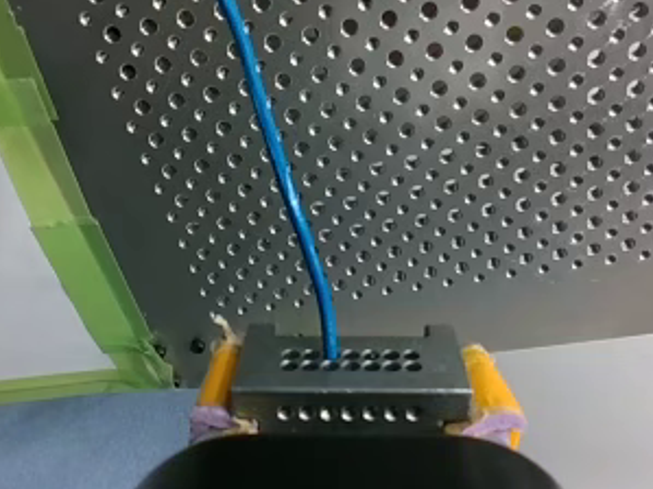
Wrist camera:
- what depth is the perforated metal counter at pixel (553, 151) at
No need to be exact. Answer in a sentence.
- Along the camera's viewing axis, the perforated metal counter at pixel (553, 151) is 37 centimeters out.
- So how far away from us is the spot at (586, 230) in this picture? No need to be exact. Tell me briefly.
- The spot at (586, 230) is at a depth of 40 centimeters.
- From the perforated metal counter at pixel (553, 151), how far is the spot at (247, 204)? No need to be exact. Answer in a sentence.
- Going straight from the perforated metal counter at pixel (553, 151) to the spot at (247, 204) covers 18 centimeters.
- Can you tell how far the spot at (523, 169) is from the camera? No need to be exact. Answer in a sentence.
- The distance between the camera and the spot at (523, 169) comes out to 38 centimeters.
- How far back from the lens is the spot at (247, 204)? No need to be exact. Answer in a sentence.
- Along the camera's viewing axis, the spot at (247, 204) is 40 centimeters out.
- Distance of the spot at (527, 265) relative to the spot at (586, 230)? No need to be exact. Answer in a sentence.
- The segment joining the spot at (586, 230) and the spot at (527, 265) has a length of 4 centimeters.
- How far off is the spot at (647, 289) from whoever took this picture? No need to be exact. Answer in a sentence.
- Measured from the camera, the spot at (647, 289) is 42 centimeters away.
